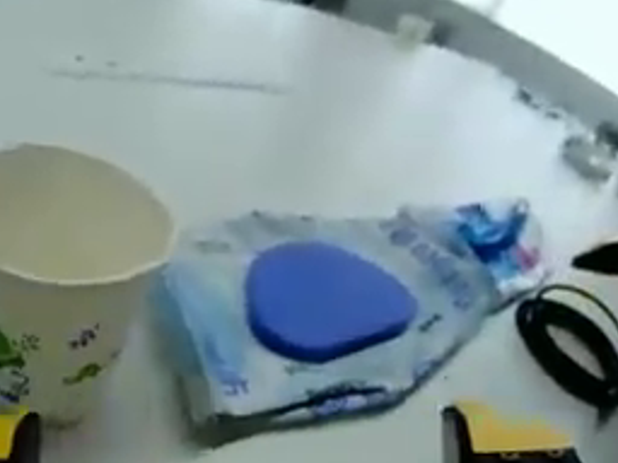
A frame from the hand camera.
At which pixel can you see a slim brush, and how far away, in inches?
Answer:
This photo doesn't show any slim brush.
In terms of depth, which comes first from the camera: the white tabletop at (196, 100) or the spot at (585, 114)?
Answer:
the white tabletop at (196, 100)
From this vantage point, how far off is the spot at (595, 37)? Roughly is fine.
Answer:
about 80 in
